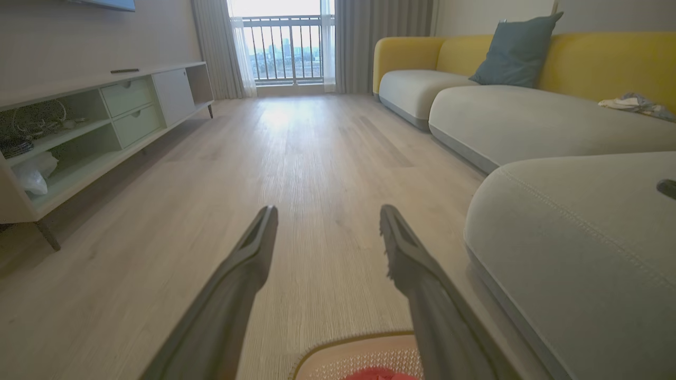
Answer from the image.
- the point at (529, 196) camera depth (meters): 0.500
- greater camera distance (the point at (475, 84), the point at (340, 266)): point at (475, 84)
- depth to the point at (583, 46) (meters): 1.215
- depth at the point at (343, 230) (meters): 0.937
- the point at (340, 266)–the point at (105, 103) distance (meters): 1.191
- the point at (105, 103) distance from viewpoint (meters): 1.066
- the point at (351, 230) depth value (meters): 0.936
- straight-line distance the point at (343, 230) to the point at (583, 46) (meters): 1.500
